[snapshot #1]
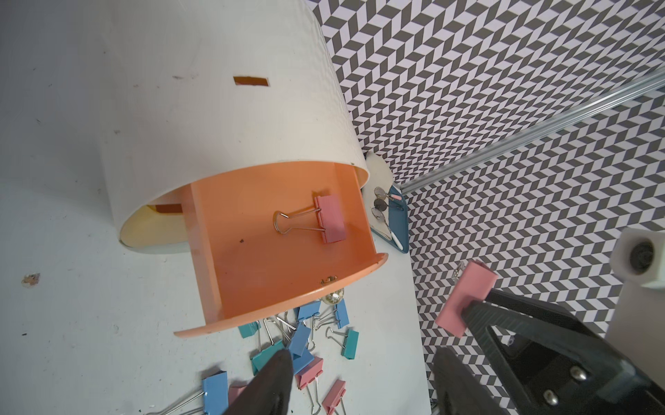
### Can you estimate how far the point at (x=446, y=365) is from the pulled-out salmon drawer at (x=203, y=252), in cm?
~15 cm

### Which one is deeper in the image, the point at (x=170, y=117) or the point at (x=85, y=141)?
the point at (x=85, y=141)

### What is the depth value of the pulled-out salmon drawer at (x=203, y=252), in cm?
~15 cm

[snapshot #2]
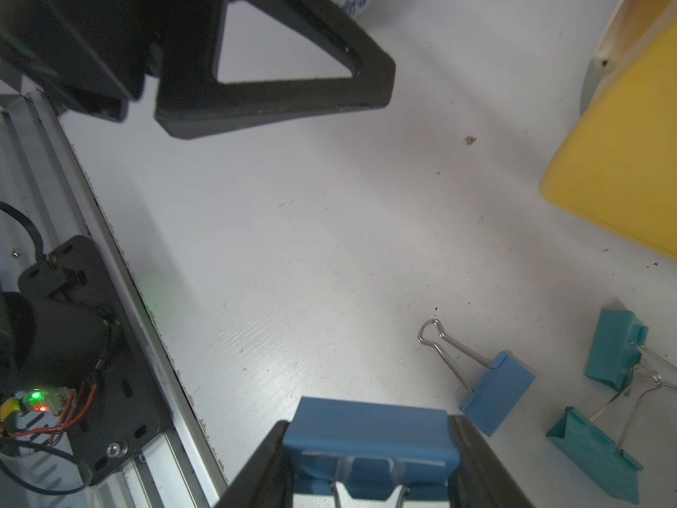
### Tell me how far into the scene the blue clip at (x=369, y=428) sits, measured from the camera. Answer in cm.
~8 cm

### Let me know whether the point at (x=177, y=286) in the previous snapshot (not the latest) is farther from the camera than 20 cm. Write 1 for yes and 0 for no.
1

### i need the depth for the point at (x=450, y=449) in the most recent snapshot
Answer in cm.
~7 cm

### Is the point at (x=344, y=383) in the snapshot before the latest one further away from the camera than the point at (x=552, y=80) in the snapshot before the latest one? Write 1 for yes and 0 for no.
0

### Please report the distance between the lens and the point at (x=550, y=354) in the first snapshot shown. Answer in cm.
~15 cm

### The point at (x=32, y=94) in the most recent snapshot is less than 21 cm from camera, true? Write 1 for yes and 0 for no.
0

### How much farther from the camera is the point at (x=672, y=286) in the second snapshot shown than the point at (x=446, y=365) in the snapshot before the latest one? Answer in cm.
12 cm

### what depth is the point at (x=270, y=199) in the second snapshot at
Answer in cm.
~27 cm

